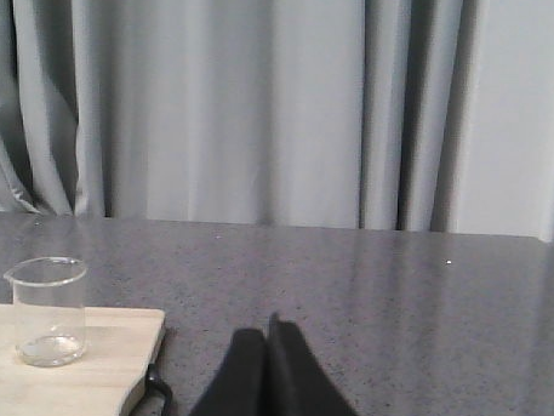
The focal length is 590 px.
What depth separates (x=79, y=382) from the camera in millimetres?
376

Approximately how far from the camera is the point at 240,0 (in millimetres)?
740

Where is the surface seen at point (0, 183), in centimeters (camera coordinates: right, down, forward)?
(-36.4, -3.2, 78.4)

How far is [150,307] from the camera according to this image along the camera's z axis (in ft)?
1.754

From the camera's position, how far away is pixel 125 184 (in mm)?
817

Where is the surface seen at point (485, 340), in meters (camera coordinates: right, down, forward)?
(0.176, 0.111, 0.505)

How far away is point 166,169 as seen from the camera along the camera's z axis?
0.809 m

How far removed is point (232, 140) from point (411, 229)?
275 mm

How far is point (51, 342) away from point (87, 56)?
45.2cm

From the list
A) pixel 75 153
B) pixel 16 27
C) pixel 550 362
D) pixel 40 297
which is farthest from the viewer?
pixel 75 153

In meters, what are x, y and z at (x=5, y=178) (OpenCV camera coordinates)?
(-0.357, -0.038, 0.781)

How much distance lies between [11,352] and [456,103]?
0.611m

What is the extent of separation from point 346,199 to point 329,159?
59 mm

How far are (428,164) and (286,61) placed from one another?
0.233 m

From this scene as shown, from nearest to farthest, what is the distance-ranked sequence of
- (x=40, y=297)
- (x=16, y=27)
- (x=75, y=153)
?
(x=40, y=297)
(x=16, y=27)
(x=75, y=153)

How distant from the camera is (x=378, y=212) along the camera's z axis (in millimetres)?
807

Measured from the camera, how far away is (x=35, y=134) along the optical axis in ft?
2.481

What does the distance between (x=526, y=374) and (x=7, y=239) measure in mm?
563

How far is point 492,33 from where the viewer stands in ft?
2.440

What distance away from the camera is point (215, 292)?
0.572 metres

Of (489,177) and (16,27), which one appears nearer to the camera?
(16,27)

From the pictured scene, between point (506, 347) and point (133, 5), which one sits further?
point (133, 5)
